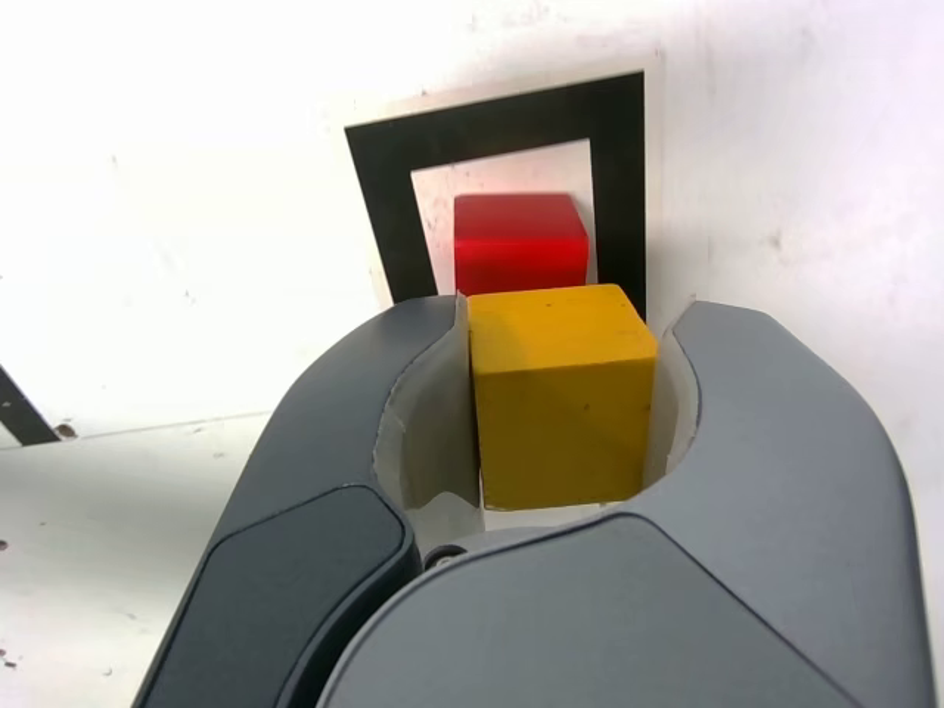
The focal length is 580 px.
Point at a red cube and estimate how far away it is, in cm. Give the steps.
Pixel: (519, 242)
Opposite edges: (454, 245), (587, 242)
Size in the image = √((587 − 454)² + (245 − 242)²) = 133 px
Physical size ≈ 3.8 cm
Depth = focal length × physical size ÷ size in the image = 580 × 3.8 ÷ 133 = 16.6 cm
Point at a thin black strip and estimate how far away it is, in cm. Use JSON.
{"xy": [21, 419], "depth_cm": 25.6}
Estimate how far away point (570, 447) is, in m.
0.116
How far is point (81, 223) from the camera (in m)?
0.205
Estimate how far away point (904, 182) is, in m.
0.200
